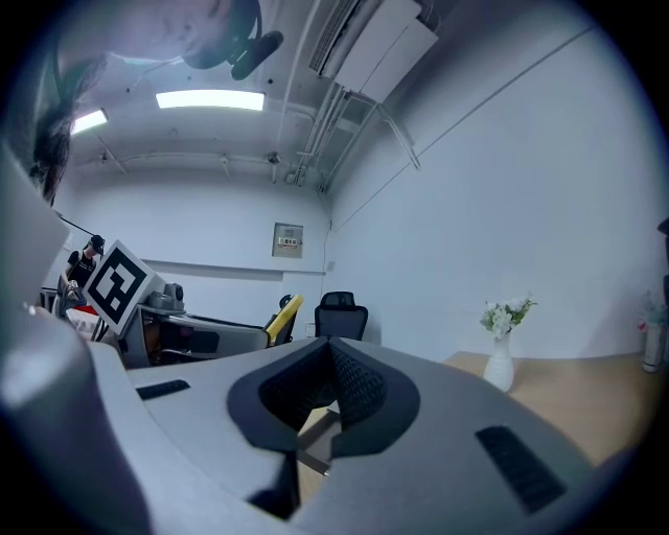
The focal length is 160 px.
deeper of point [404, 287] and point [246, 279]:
Point [246, 279].
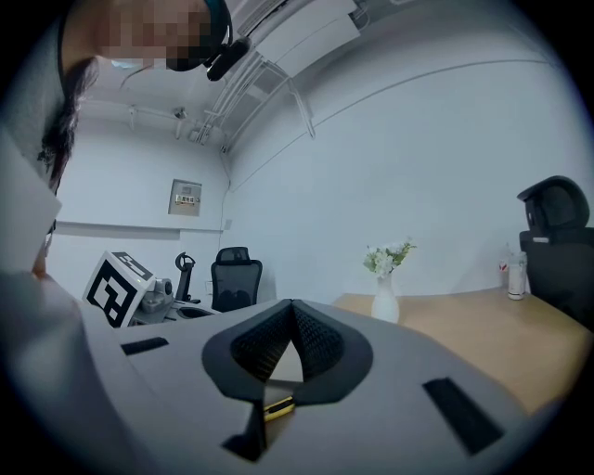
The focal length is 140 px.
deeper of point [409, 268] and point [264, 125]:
Point [264, 125].
